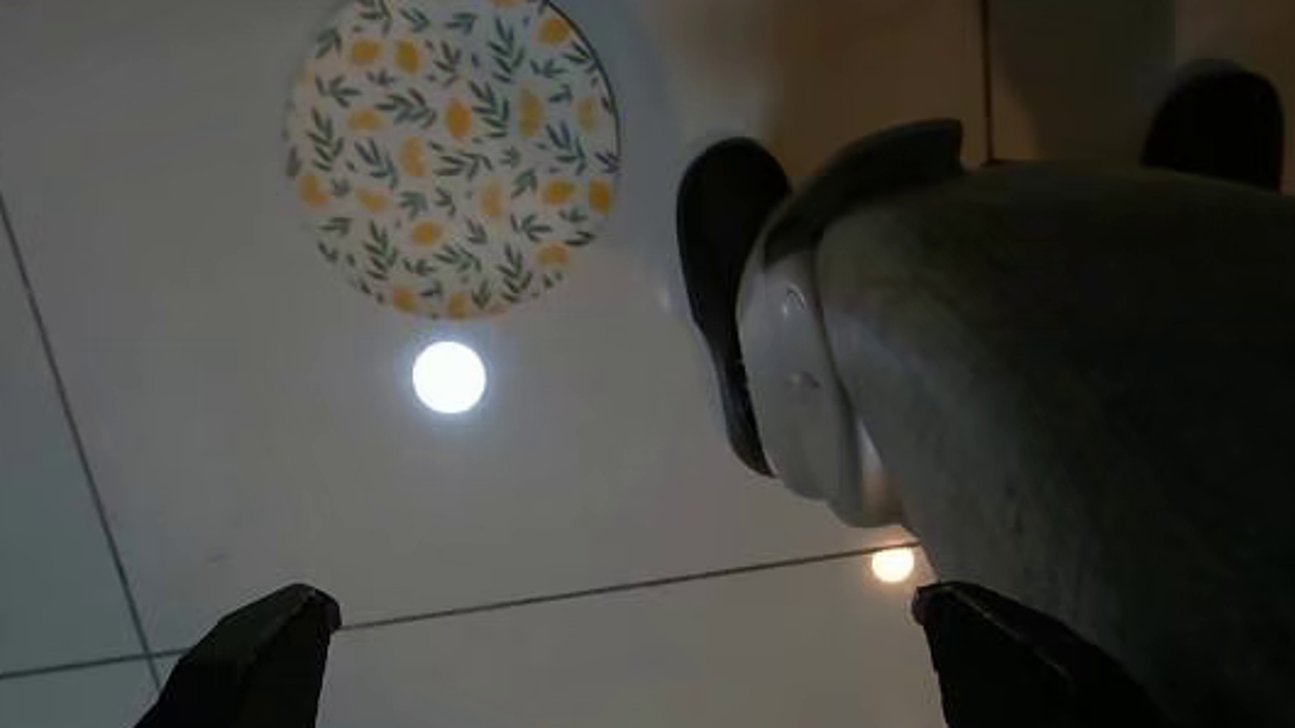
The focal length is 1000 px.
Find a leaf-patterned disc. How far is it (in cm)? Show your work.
Pixel: (455, 140)
Edges: (303, 206), (606, 75)
Span in pixels = √((606 − 303)² + (206 − 75)²) = 330 px
Physical span ≈ 19.5 cm
Depth = focal length × physical span / span in pixels = 1000 × 19.5 / 330 = 59.1 cm
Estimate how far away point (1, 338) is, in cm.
62.7
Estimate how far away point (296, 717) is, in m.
0.098
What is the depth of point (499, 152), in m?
0.589
